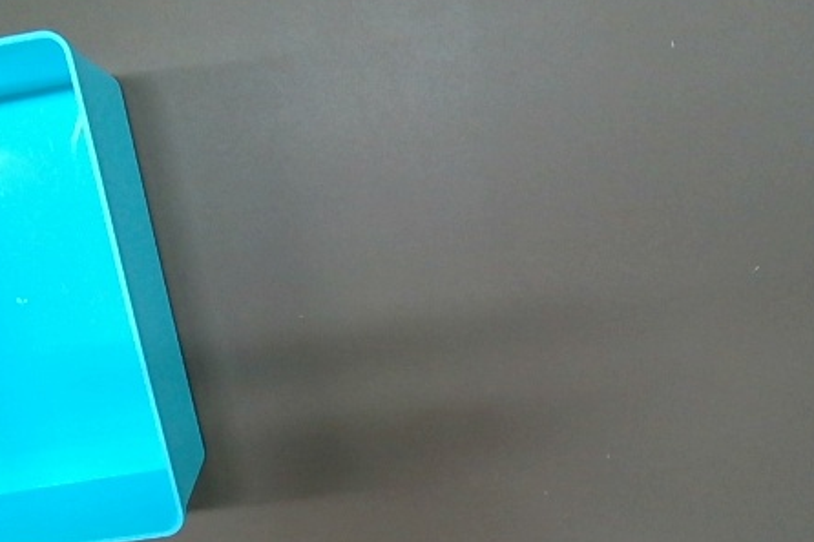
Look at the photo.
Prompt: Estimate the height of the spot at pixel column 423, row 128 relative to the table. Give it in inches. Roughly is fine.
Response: 0 inches

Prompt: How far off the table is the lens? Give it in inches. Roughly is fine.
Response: 21 inches

